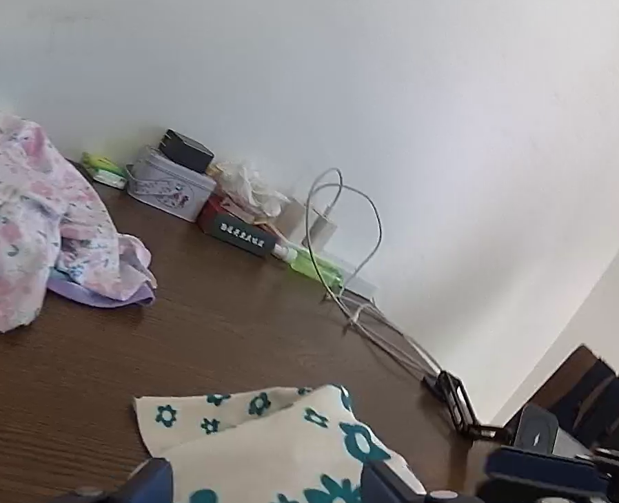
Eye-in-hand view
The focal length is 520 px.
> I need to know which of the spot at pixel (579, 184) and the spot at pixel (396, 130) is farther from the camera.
The spot at pixel (579, 184).
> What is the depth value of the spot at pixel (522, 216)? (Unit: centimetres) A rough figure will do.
108 cm.
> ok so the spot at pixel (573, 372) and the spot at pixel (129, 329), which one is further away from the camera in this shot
The spot at pixel (573, 372).
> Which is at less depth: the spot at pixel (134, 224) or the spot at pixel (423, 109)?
The spot at pixel (134, 224).
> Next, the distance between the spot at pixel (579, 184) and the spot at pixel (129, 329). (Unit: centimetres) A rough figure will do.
112 cm.
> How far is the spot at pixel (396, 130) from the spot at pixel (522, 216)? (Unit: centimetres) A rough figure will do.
41 cm.
